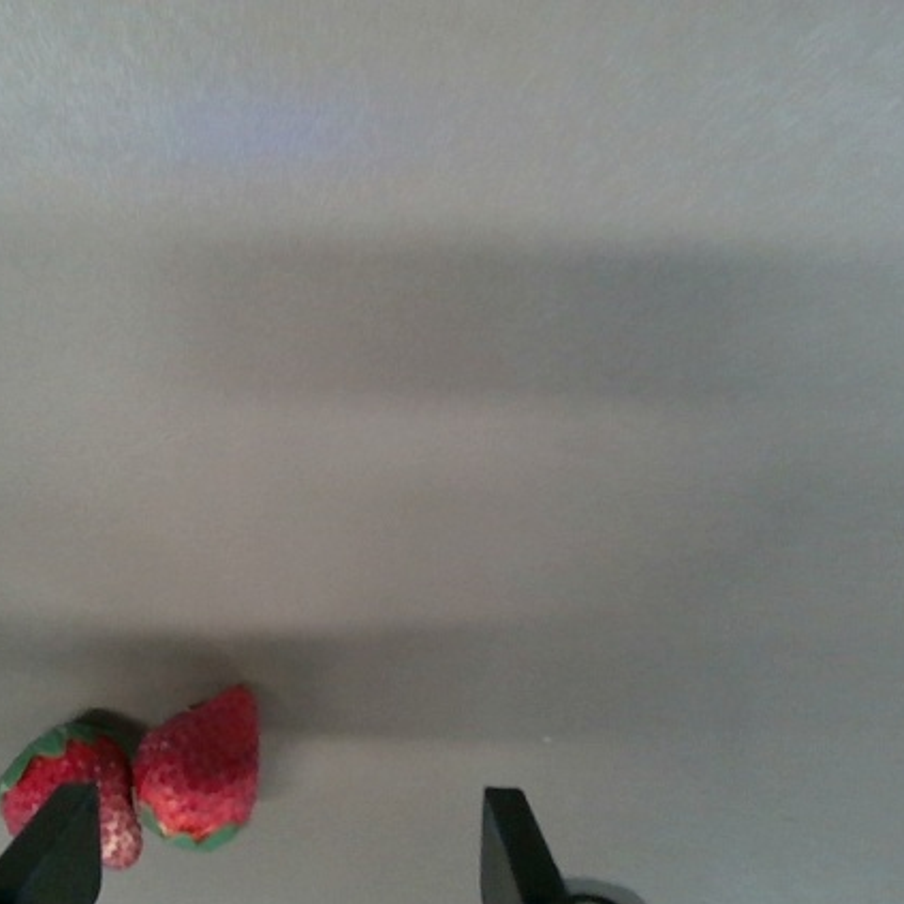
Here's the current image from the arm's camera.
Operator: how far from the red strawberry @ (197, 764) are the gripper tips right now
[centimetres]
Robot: 3.8 cm
